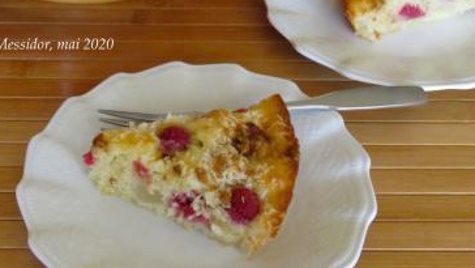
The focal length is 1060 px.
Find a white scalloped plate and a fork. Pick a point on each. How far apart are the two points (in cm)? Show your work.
White scalloped plate: at (174, 254), depth ≈ 57.1 cm
Fork: at (307, 105), depth ≈ 62.6 cm
Gap in the image plane ≈ 11.2 cm
Depth gap = 62.6 − 57.1 = 5.5 cm
Distance = √(gap in the image plane² + depth gap²) = √(11.2² + 5.5²) = 12.5 cm
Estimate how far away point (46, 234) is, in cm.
56.7
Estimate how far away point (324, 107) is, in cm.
62.7
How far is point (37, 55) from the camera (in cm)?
71.7
